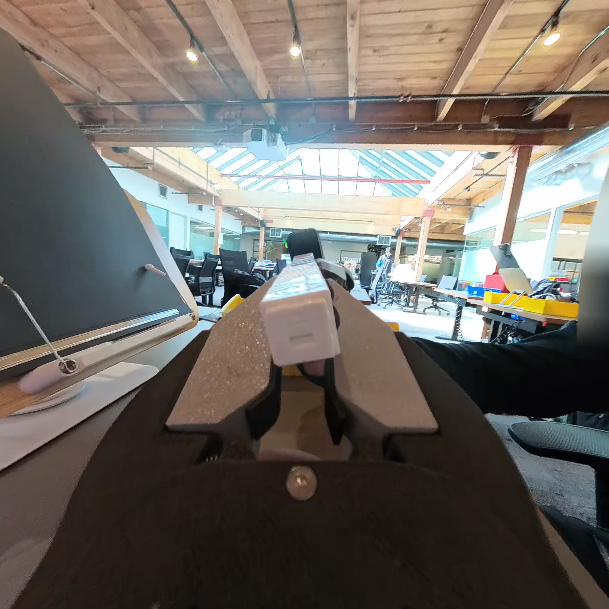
Operator: camera to the black sleeve located at (494, 372) distance pls
Robot: 34.4 centimetres
Operator: Checking: how far is the black sleeve located at (494, 372) from the spot at pixel (511, 349)?
Robot: 4.9 centimetres
Operator: By how much does the camera's distance to the spot at pixel (511, 349) exceed its distance to the spot at pixel (107, 473)?
Robot: 30.6 centimetres
Operator: Say the depth of the spot at pixel (309, 445).
Robot: 26.1 centimetres
Operator: Depth check: which is nearer the camera, the spot at pixel (553, 41) or the spot at pixel (299, 237)?
Robot: the spot at pixel (299, 237)
Operator: distance camera the spot at pixel (263, 379)
Robot: 7.6 centimetres
Operator: From the camera, how far is the spot at pixel (558, 170)?
Robot: 396.9 centimetres
